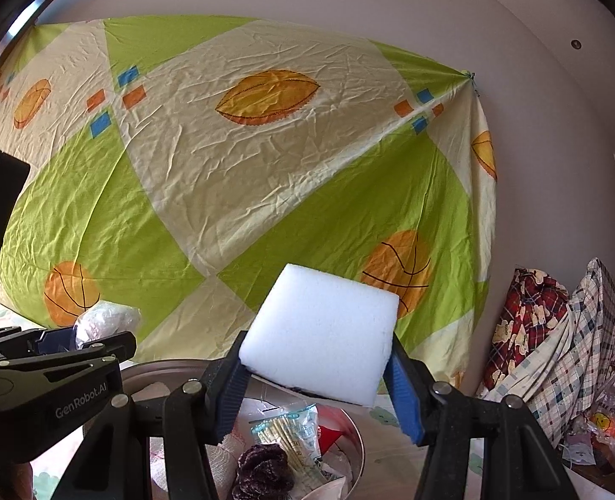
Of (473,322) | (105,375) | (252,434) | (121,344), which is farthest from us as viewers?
(473,322)

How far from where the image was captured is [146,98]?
314mm

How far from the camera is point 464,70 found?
47.9cm

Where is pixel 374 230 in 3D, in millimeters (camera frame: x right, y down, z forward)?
(110, -33, 424)

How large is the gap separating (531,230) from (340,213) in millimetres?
595

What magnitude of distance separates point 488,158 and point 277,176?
0.46 meters

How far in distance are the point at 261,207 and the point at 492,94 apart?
70.7 centimetres

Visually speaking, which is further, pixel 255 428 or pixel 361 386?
pixel 255 428

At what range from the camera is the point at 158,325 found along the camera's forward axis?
0.35 meters

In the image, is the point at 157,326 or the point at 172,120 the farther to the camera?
the point at 157,326

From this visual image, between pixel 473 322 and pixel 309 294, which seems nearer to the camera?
pixel 309 294

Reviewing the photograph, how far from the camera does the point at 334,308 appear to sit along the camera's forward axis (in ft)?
0.35

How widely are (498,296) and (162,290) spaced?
2.314 ft

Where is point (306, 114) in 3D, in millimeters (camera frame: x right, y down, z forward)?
(-3, -216, 375)

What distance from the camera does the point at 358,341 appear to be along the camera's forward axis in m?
0.10

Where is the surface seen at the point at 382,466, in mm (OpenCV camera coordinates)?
(87, 252, 217)

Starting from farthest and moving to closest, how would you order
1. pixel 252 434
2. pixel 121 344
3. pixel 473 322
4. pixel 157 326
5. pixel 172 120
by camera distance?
1. pixel 473 322
2. pixel 157 326
3. pixel 172 120
4. pixel 252 434
5. pixel 121 344

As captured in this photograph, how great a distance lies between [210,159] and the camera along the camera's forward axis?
0.34 meters

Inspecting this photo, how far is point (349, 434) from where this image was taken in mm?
221

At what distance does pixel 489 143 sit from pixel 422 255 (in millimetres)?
337

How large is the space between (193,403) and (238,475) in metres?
0.15

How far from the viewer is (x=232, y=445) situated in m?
0.18

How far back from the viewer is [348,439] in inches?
8.73
